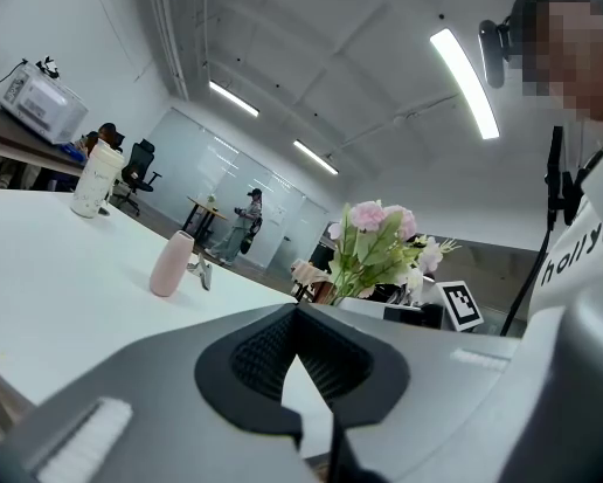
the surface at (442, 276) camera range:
3.7 metres
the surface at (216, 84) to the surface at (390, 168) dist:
4.5 metres
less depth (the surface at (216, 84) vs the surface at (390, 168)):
the surface at (216, 84)
